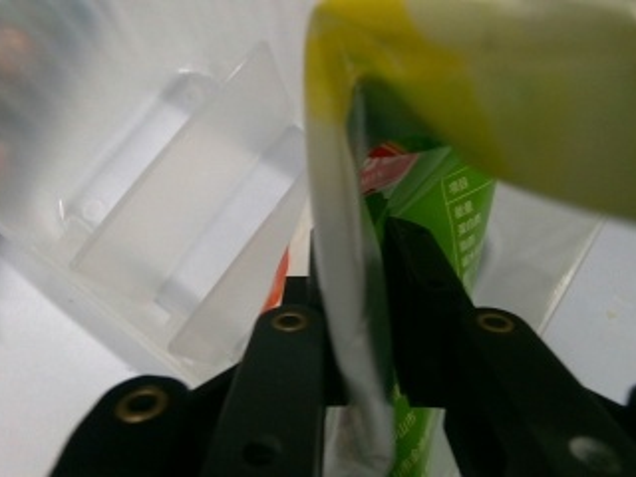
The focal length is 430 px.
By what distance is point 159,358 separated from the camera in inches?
8.41

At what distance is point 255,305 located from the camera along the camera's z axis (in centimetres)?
21.2

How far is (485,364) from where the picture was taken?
0.065 m

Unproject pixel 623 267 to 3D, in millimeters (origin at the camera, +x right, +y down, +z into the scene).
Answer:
(146, 14, 202)

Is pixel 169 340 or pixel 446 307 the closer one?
pixel 446 307

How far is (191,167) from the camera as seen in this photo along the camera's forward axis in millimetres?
195

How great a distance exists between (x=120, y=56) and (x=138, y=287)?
12.2 centimetres

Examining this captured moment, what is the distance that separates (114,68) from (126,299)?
0.123m

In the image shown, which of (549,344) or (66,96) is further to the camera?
(66,96)

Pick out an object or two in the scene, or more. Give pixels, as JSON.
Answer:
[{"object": "clear bin", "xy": [108, 169]}, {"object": "green bag", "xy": [545, 110]}]

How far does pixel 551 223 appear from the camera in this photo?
21.2cm

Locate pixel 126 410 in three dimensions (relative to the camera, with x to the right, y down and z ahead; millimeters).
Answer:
(-27, 24, 62)

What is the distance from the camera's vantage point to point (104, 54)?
8.72 inches

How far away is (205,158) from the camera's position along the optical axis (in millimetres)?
199

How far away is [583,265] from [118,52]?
0.258 metres

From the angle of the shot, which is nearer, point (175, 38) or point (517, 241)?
point (517, 241)

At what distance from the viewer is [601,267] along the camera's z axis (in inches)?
7.99

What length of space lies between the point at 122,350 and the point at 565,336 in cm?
21.3
